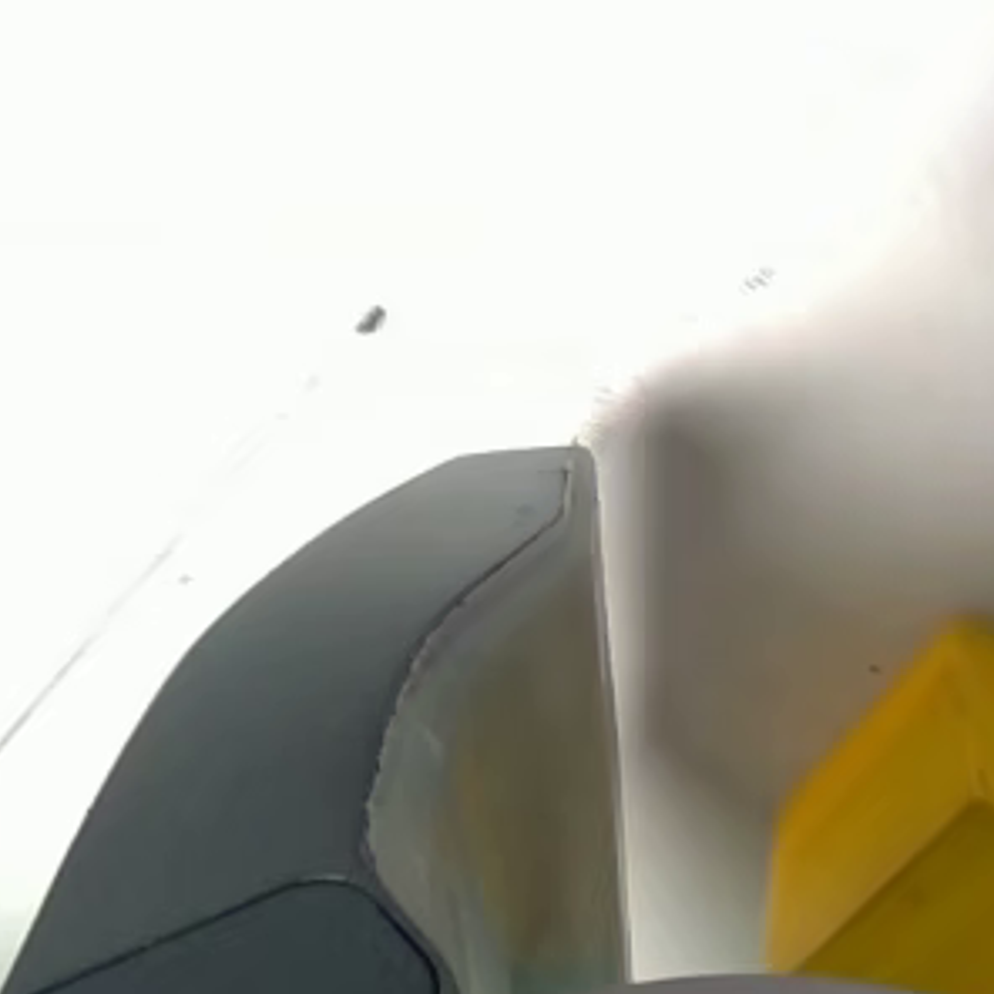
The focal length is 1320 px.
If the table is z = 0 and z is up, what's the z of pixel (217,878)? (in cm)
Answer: 9.9 cm
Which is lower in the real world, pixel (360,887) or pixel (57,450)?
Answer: Pixel (57,450)
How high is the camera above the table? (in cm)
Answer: 15.2 cm
